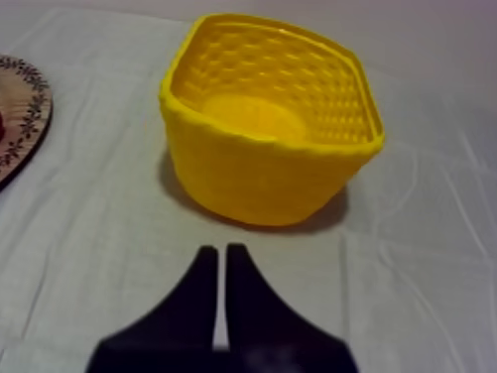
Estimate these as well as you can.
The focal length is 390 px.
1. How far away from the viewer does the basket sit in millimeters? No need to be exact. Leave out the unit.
253
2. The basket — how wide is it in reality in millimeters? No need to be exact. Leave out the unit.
162
